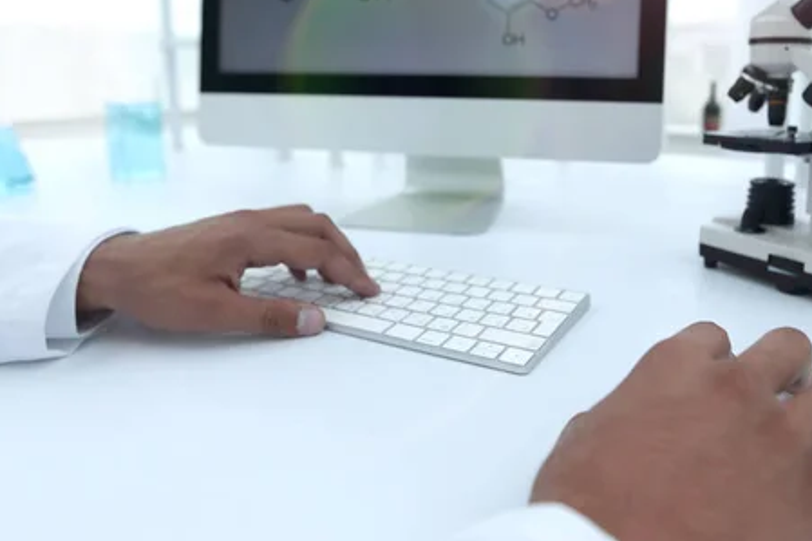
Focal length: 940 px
Input: Is the white keyboard in front of the monitor stand, as seen from the camera?
Output: yes
Input: Find the distance between pixel (46, 78) and the camera. [inches] Round it. Tell me briefly.
Output: Roughly 68 in from the viewpoint.
Input: i need the depth for pixel (313, 96)
[inches] Round it. Tell me briefly.
Output: It's 42 in away.
Input: Please give distance of the white keyboard located at (440, 312) from the monitor stand located at (440, 198). [inches] Round it. Tell me briefly.
Output: Around 17 in.
Input: Give an estimate of the distance between pixel (46, 78) and pixel (637, 514). [inches] Round it. Tell me briefly.
Output: Just about 61 in.
Input: Measure how far pixel (322, 274) and pixel (313, 96) are from each other. [inches] Round it. Tell me briefly.
Output: Somewhere around 14 in.
Input: Report the depth value at pixel (322, 274). [inches] Round it. Tell me briefly.
Output: Roughly 31 in.
Input: Say the depth of pixel (637, 514). [inches] Round it. Tell me briefly.
Output: The depth is 18 in.
